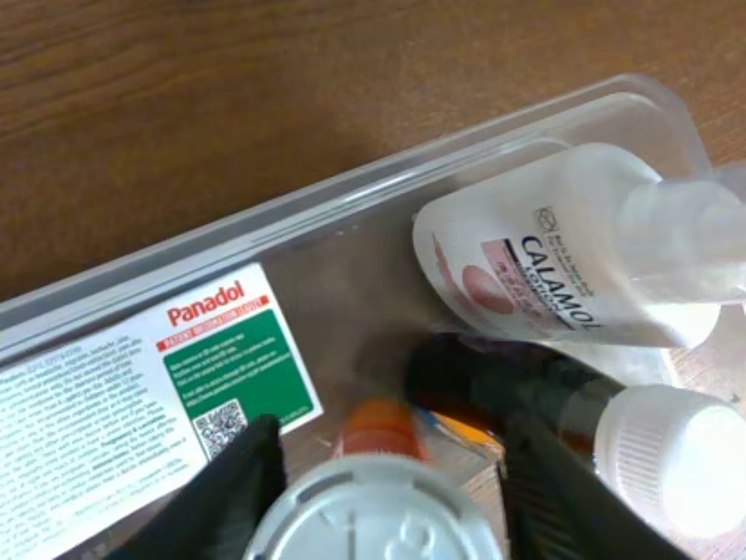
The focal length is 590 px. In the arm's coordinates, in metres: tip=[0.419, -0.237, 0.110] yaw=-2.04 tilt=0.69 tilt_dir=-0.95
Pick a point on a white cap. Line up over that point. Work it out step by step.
White cap: pixel (676, 452)
Where the gripper would land: (289, 386)
Error right in the picture ≈ 0.066 m
Error up in the picture ≈ -0.007 m
Picture right, in the arm's axes = (cos(yaw), sin(yaw)) = (cos(-2.04), sin(-2.04)) = (-0.452, -0.892)
Picture up, in the arm's axes = (-sin(yaw), cos(yaw)) = (0.892, -0.452)
Move = error right · picture right + error up · picture up = 0.066 · (-0.452, -0.892) + (-0.007) · (0.892, -0.452) = (-0.036, -0.056) m
New position = tip + move = (0.419, -0.237) + (-0.036, -0.056) = (0.383, -0.293) m
Distance to move = √((-0.036)² + (-0.056)²) = 0.067 m
Lined up to begin with (within 0.02 m)? 0.067 ≥ 0.02, so no
